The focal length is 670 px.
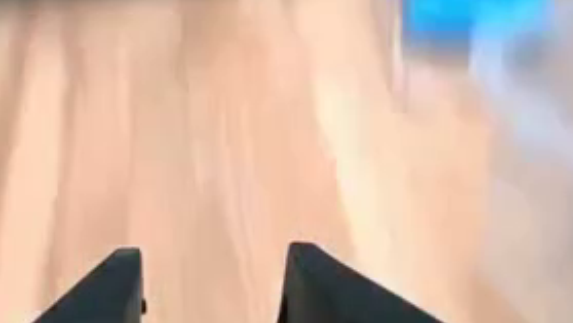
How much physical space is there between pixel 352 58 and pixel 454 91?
9.1 cm

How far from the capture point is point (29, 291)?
16.36 inches

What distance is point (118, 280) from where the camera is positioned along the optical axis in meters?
0.09

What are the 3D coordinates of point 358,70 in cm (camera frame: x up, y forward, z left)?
(7.6, 58.0, -5.6)

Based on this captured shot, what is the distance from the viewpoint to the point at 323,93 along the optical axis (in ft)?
1.83

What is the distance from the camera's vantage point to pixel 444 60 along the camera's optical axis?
58.5 cm

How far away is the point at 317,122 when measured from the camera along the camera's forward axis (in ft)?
1.75

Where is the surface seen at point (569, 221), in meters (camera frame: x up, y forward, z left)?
(-0.026, 0.318, -0.119)

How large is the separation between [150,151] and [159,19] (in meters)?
0.21

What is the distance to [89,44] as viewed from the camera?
2.097ft

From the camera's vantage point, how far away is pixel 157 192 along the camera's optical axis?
0.48 m

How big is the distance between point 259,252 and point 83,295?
35.8cm

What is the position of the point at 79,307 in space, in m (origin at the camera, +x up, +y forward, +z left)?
(-0.018, 0.077, 0.025)

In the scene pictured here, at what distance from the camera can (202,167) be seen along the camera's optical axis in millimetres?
499

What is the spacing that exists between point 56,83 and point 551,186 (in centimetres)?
43.3

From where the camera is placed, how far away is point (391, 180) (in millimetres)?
483
